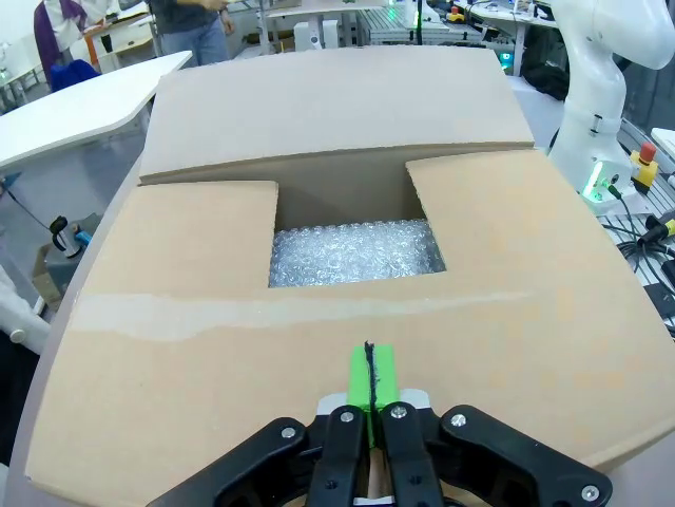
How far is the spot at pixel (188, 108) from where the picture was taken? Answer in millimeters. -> 290
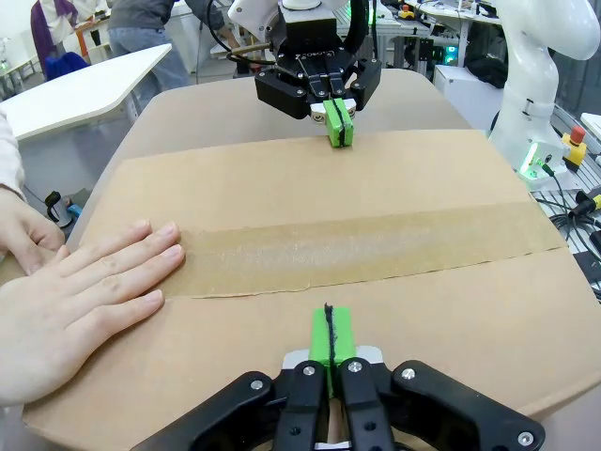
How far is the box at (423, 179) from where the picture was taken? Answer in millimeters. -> 240
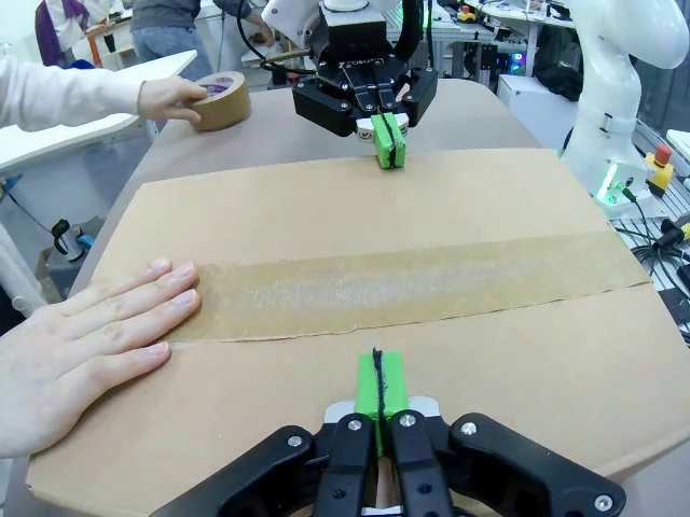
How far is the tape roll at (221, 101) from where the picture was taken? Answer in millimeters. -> 527
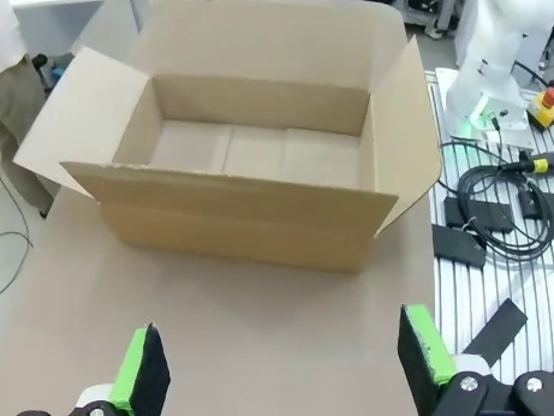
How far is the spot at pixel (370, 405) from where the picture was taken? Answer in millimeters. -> 496
